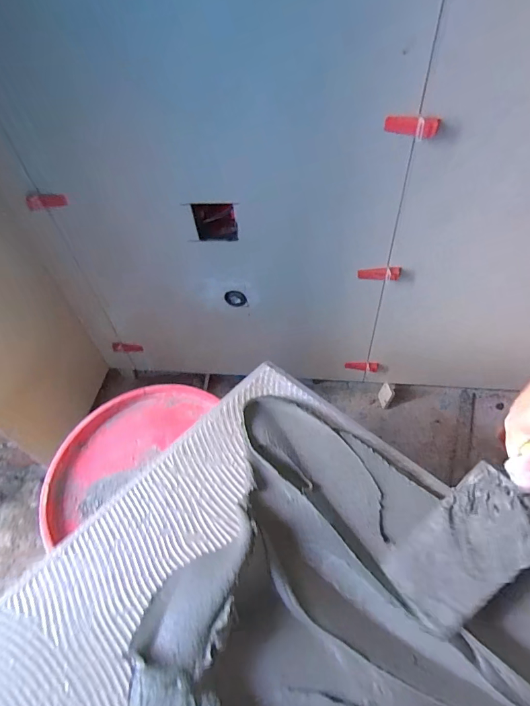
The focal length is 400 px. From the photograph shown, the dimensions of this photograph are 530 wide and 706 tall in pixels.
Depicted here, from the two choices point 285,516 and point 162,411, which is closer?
point 285,516

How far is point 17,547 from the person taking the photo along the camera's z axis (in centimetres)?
85.2

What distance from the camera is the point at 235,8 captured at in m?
0.496

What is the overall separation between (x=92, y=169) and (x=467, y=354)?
0.808 meters

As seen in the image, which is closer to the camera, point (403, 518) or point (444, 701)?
point (444, 701)

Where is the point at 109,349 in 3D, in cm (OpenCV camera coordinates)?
(-38.0, -0.7, 97.2)

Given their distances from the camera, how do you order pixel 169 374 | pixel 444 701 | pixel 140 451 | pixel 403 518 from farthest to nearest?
pixel 169 374
pixel 140 451
pixel 403 518
pixel 444 701

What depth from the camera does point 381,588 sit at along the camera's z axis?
1.464 ft

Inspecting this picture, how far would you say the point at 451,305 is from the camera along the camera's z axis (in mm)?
742

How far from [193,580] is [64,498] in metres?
0.246

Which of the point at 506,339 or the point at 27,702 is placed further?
the point at 506,339

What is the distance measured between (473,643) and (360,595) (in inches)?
4.85

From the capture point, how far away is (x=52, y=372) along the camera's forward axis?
888 mm

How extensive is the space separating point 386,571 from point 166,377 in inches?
31.02

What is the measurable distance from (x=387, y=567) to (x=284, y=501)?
14.0 centimetres

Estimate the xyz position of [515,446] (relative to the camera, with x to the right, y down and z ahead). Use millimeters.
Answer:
(261, 97, 412)

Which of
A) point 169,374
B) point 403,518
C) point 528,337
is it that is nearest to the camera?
point 403,518

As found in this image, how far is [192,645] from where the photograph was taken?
40.1 cm

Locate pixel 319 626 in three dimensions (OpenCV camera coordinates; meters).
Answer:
(0.061, 0.307, 0.445)

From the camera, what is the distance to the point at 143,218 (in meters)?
0.790

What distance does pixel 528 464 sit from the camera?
0.385m

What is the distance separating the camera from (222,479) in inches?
21.60

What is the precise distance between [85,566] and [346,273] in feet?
2.018
